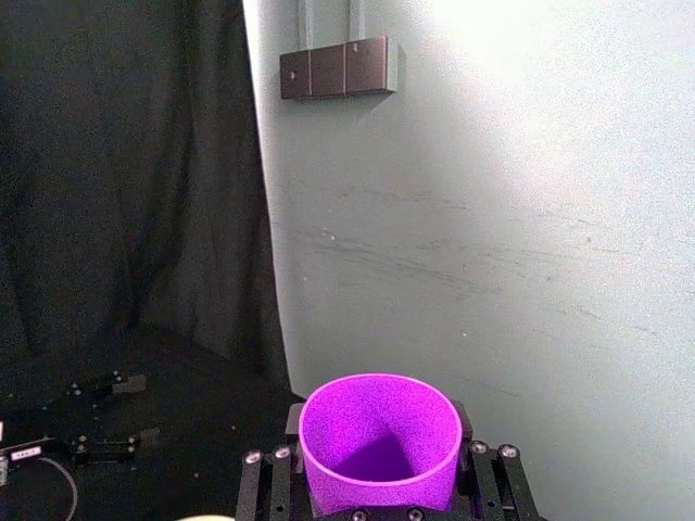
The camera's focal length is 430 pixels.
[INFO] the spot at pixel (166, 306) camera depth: 96.6 centimeters
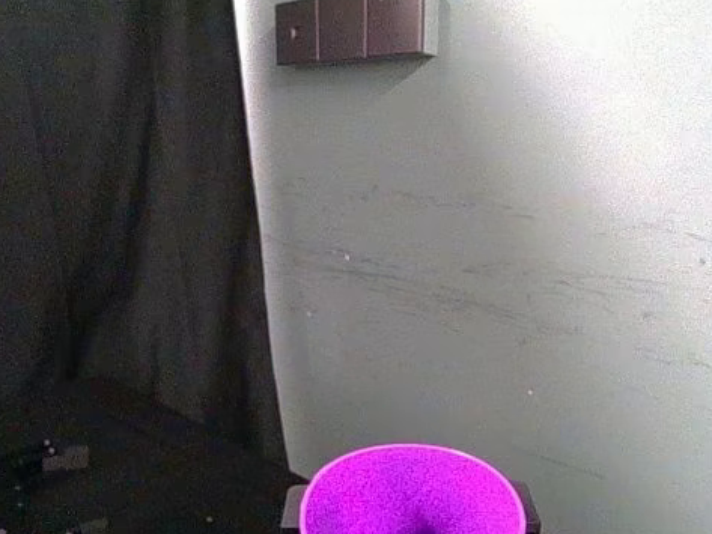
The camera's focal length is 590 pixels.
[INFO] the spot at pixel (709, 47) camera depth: 59.3 centimeters
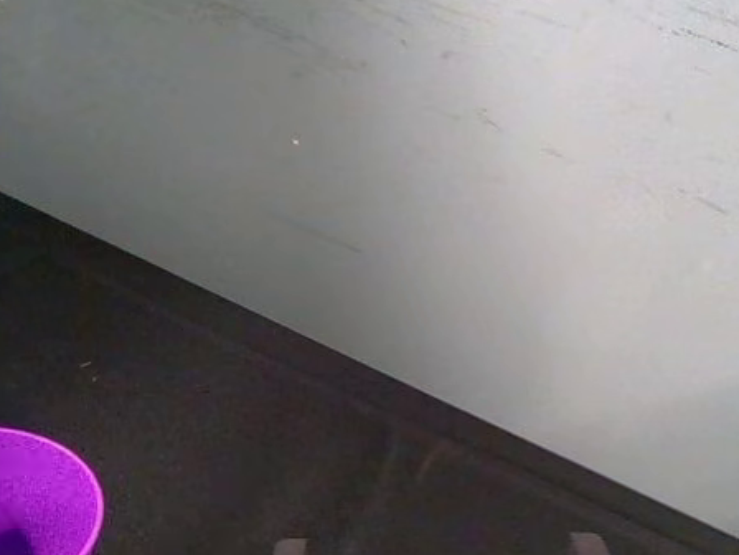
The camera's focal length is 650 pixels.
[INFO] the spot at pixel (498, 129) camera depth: 64.8 centimeters
